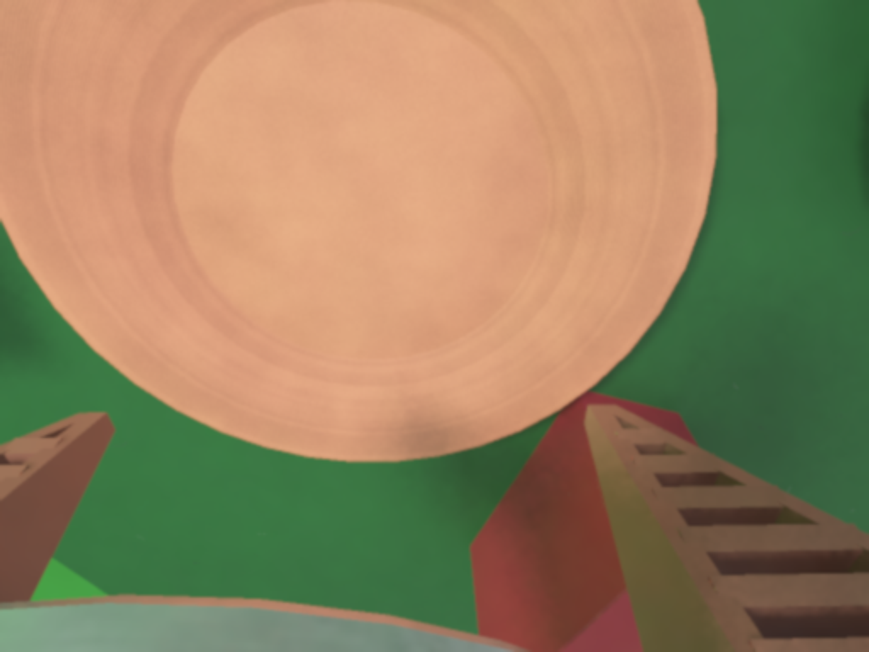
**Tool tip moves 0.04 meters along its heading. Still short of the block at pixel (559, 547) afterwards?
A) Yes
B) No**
A

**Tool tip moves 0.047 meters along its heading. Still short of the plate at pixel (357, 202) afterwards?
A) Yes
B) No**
A

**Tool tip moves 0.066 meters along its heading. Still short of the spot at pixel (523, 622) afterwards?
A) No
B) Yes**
A

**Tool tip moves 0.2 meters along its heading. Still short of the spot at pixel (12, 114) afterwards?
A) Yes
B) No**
B

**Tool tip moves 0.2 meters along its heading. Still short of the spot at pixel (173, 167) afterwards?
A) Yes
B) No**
B

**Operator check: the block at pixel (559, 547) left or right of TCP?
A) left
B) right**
B

